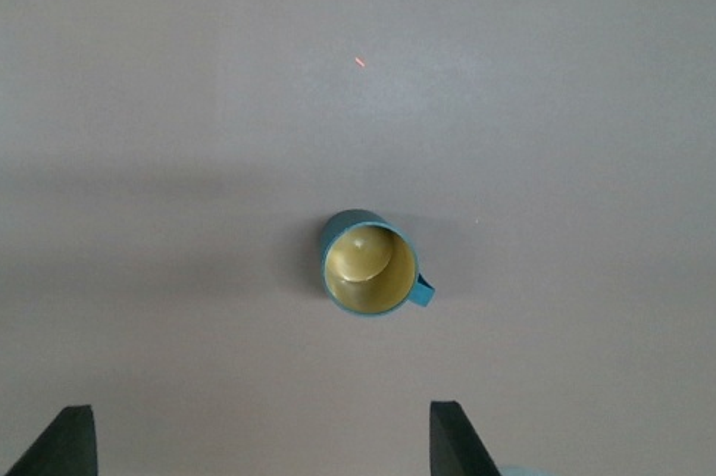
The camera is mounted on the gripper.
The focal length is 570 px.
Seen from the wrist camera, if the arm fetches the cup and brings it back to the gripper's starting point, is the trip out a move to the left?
No.
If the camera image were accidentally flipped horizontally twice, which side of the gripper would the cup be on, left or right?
Right.
